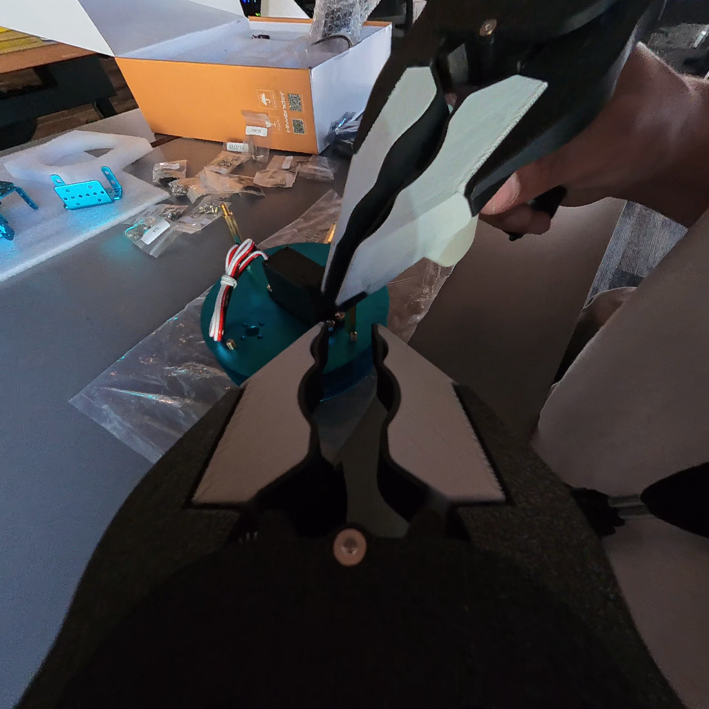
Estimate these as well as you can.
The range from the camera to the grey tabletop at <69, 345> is 23 cm.
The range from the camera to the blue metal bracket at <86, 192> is 32 cm.
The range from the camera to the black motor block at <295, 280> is 16 cm.
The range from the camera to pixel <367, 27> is 51 cm.
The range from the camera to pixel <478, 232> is 31 cm.
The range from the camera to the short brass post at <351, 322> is 17 cm.
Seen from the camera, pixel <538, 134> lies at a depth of 9 cm.
